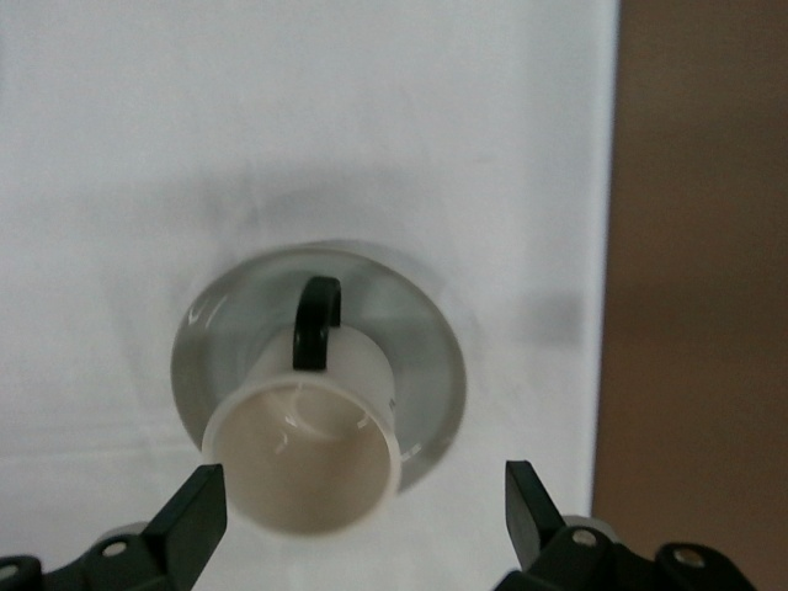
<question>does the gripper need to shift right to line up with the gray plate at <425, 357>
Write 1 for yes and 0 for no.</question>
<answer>1</answer>
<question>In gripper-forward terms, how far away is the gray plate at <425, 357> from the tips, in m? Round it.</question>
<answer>0.13 metres</answer>
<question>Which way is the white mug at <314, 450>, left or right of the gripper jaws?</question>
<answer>left</answer>
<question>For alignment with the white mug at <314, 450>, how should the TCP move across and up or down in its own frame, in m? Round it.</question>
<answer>left by 0.04 metres; down by 0.05 metres</answer>
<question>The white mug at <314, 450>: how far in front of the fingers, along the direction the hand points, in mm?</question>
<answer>134 millimetres</answer>
